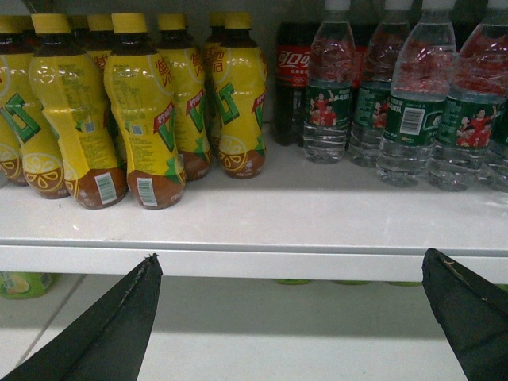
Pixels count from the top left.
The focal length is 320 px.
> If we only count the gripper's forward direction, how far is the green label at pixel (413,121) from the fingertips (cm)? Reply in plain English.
Measured along the approach axis, the fingertips are short of the green label at pixel (413,121) by 29.4 centimetres.
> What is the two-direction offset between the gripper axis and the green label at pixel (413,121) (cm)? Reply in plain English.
To line the gripper up with the green label at pixel (413,121) in its own frame, it should move 17.4 centimetres to the right and 4.3 centimetres down.
